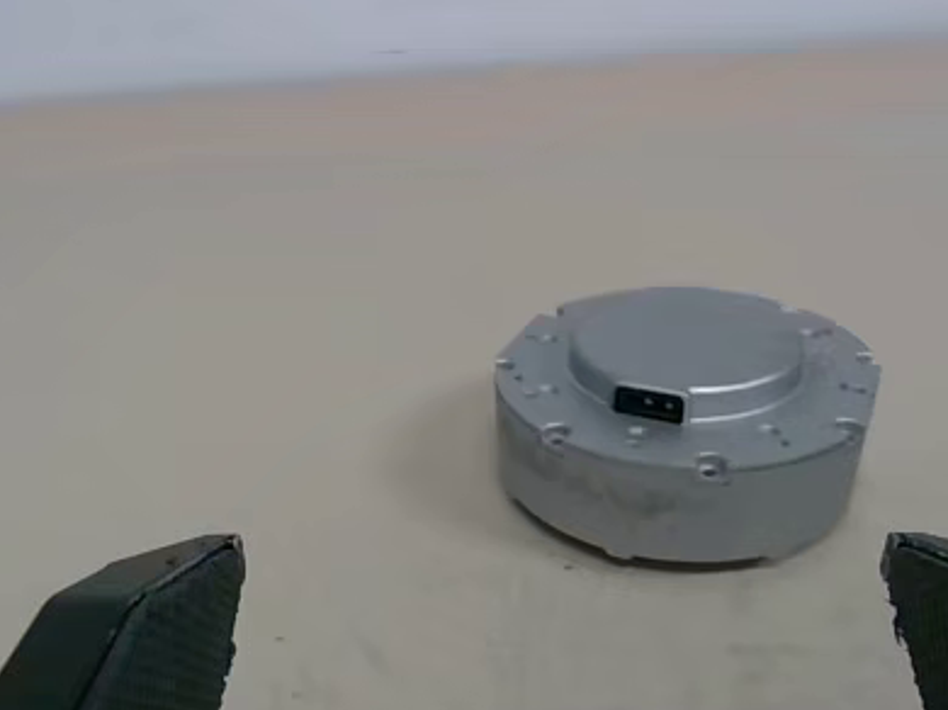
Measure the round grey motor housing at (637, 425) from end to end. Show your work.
Physical size: about 7.9 cm
Endpoints: (499, 425), (869, 425)
Size in the image = 869 - 499 = 370 px
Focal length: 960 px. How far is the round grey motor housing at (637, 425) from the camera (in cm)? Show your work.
Depth = focal length * physical size / size in the image = 960 * 7.9 / 370 = 20.5 cm
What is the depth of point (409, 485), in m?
0.245
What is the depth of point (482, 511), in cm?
23.6
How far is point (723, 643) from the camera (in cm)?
19.6
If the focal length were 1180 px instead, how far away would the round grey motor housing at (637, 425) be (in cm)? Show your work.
Depth = focal length * physical size / size in the image = 1180 * 7.9 / 370 = 25.2 cm
